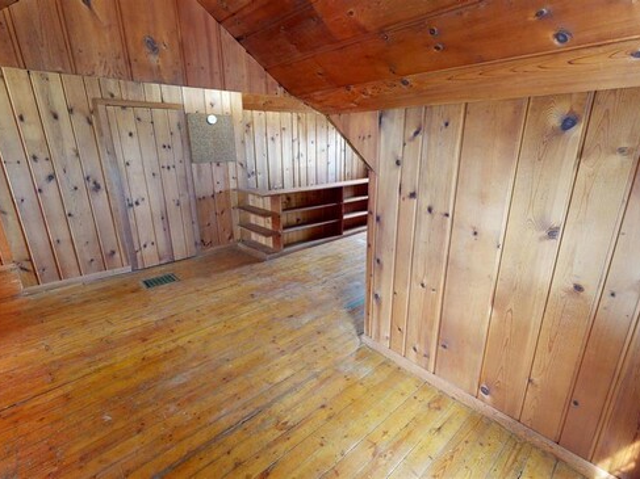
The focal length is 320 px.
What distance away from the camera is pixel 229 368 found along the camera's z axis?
1996 mm

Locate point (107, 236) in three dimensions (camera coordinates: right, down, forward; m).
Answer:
(-2.18, -0.03, 3.31)

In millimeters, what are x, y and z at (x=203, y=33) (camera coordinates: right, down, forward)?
(-599, -1062, 1644)

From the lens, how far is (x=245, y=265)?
362 cm

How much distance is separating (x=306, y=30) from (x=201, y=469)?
188 centimetres

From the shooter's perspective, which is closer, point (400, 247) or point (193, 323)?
point (400, 247)

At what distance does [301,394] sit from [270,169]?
131 inches

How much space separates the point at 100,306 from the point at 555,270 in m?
3.25

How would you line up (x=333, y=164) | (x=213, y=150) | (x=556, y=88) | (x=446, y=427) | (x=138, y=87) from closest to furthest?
(x=556, y=88)
(x=446, y=427)
(x=138, y=87)
(x=213, y=150)
(x=333, y=164)

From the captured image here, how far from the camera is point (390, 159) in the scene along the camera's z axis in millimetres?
1714

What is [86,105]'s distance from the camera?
2958mm

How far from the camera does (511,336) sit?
4.71ft

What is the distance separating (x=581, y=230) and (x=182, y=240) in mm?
3713

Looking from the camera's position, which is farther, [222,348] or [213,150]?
[213,150]

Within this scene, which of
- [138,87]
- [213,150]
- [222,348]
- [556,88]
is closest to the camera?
[556,88]

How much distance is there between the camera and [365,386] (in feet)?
6.02

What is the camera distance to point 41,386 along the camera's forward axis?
1871 millimetres

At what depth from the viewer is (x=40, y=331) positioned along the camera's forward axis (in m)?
2.42

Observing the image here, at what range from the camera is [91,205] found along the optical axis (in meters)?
3.16

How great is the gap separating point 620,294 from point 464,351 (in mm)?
729

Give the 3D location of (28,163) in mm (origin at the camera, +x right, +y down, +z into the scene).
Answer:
(-2513, -658, 2801)

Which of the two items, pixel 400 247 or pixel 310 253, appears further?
pixel 310 253

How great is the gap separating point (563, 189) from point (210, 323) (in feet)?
7.74
